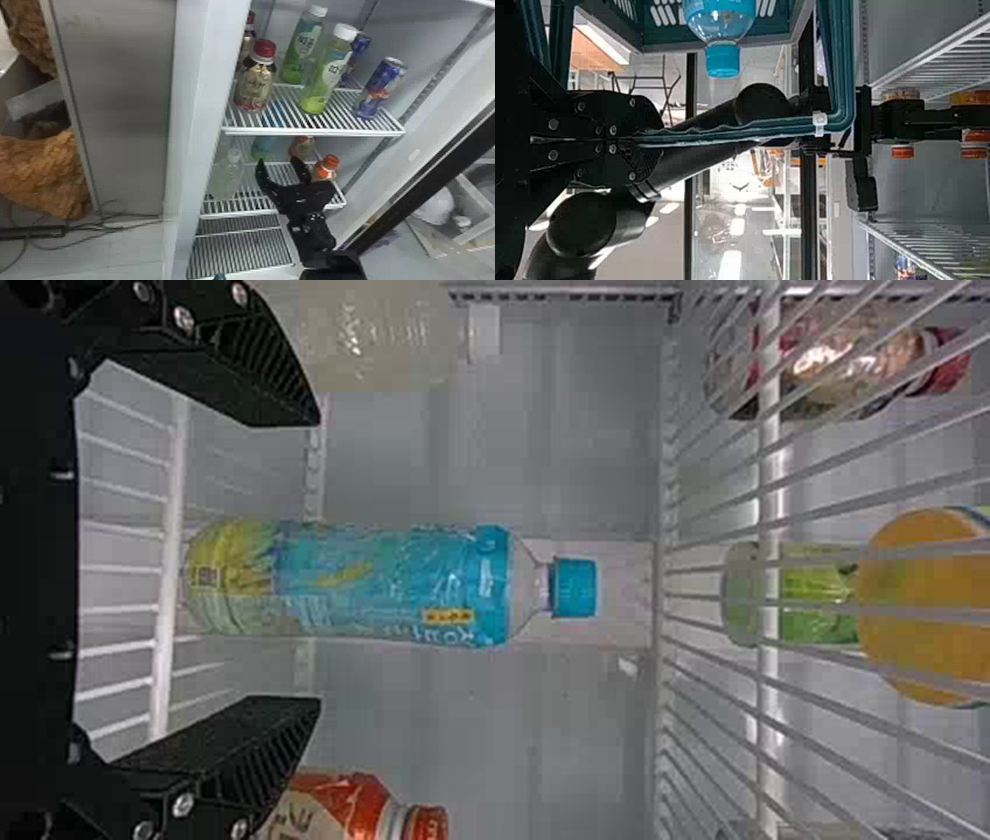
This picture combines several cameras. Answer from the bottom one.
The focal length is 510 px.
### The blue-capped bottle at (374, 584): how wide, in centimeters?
5.4

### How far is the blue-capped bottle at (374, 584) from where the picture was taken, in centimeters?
23.9

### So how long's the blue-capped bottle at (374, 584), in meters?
0.202

